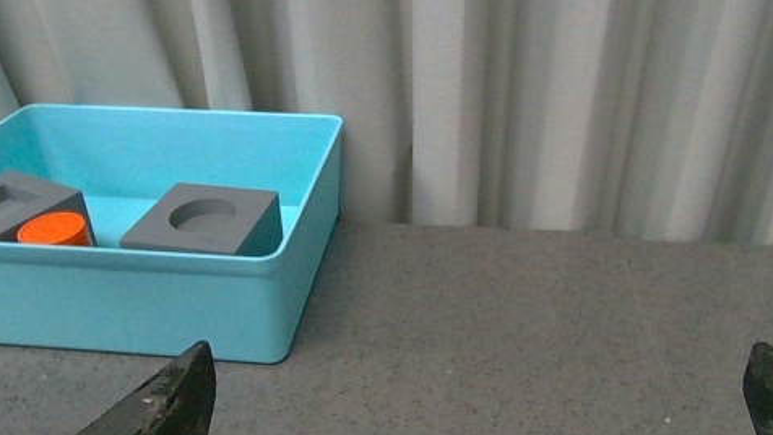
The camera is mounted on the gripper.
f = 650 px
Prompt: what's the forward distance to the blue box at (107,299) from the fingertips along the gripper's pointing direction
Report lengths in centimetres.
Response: 27.9

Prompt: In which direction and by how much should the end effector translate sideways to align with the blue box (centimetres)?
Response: 22.0 left

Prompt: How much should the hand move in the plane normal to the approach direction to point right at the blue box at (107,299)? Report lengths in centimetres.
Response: 22.0 left; 20.4 down

